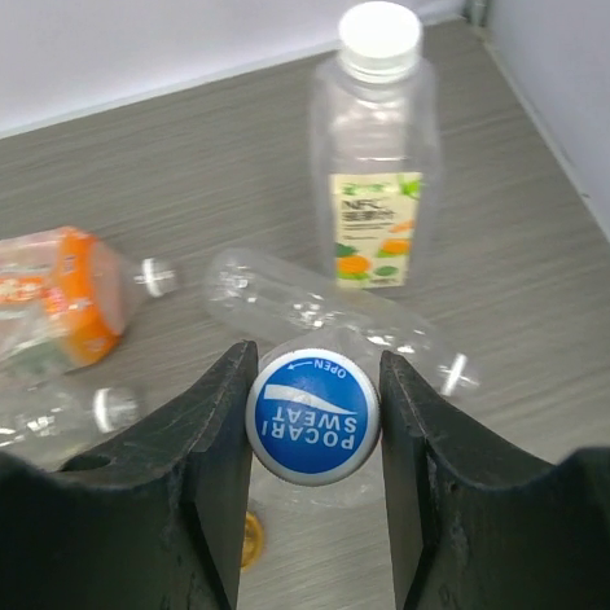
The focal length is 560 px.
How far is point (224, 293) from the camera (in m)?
0.41
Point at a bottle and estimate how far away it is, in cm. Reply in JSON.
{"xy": [377, 166], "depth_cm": 31.0}
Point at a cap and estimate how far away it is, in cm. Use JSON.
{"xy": [312, 406], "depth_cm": 11.7}
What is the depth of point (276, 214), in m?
0.50
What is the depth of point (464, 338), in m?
0.44
